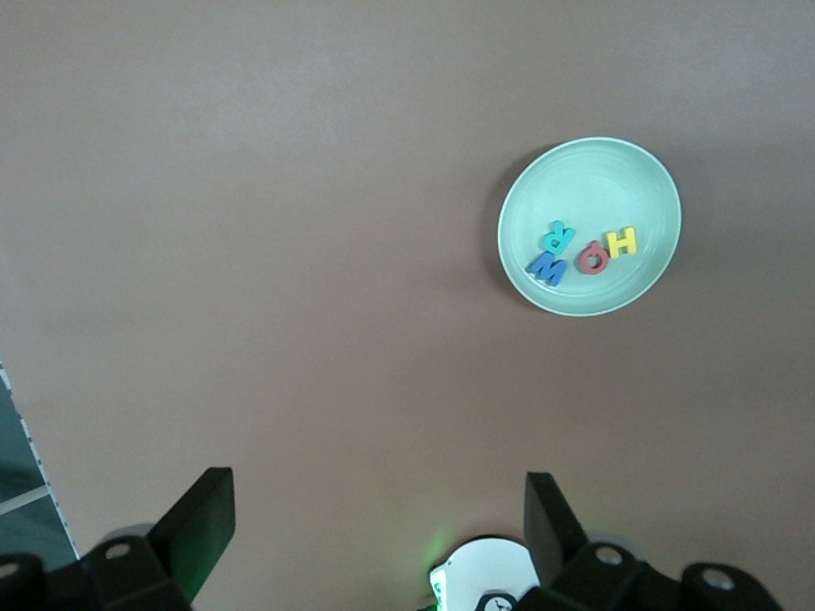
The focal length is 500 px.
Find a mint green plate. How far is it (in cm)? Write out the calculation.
Location: (601, 185)
Endpoints: (498, 227), (679, 227)
Size in the image = 679 - 498 = 181 px
Real size ~ 19.9 cm
Depth = focal length * real size / size in the image = 500 * 19.9 / 181 = 55.0 cm
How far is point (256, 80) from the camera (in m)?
0.532
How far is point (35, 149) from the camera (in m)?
0.568
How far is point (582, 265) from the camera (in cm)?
56.8
